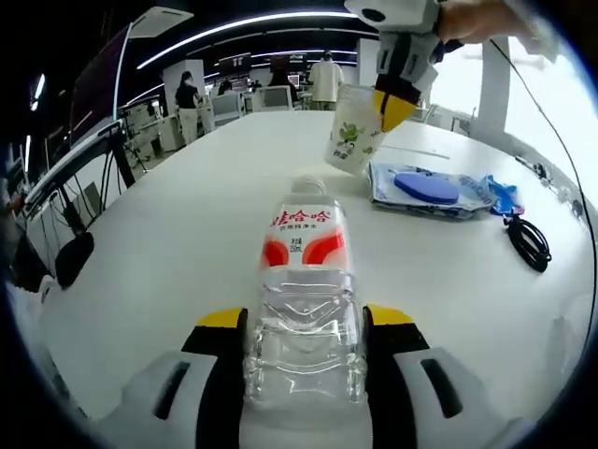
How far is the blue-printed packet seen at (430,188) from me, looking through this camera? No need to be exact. 23 centimetres
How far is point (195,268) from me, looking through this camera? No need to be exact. 15 centimetres
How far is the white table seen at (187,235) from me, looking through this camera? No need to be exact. 19 centimetres
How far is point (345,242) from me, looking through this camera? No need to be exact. 11 centimetres
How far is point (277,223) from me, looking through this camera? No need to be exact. 12 centimetres
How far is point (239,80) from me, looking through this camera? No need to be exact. 259 centimetres
